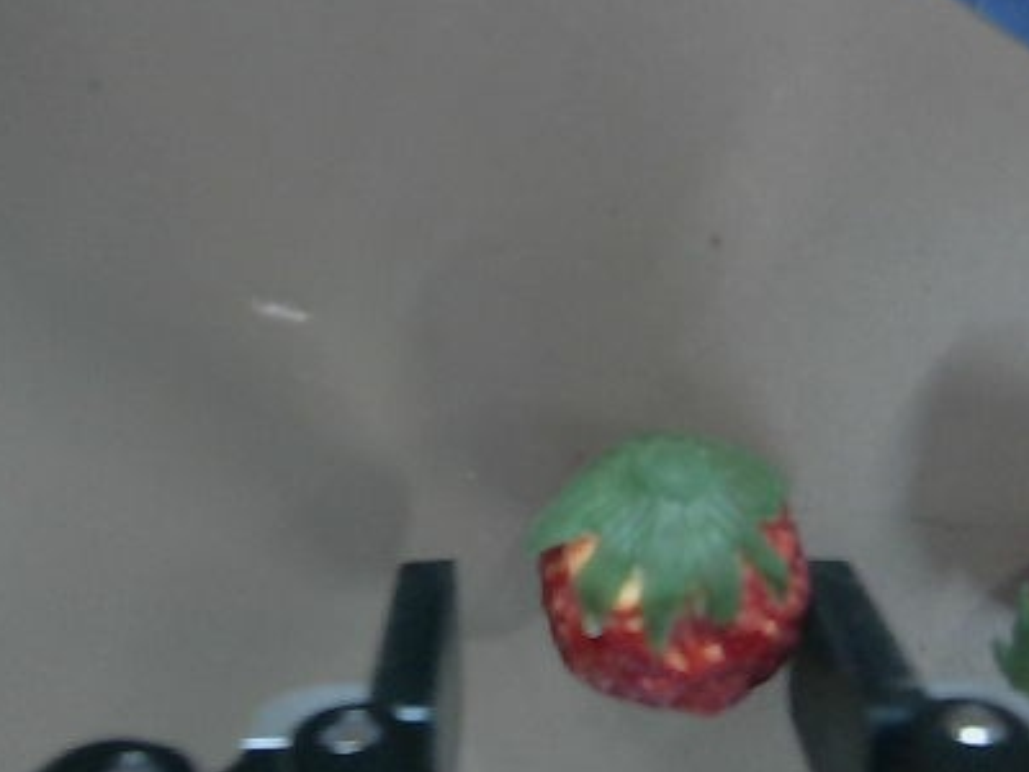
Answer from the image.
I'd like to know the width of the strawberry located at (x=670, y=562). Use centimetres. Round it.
3 cm
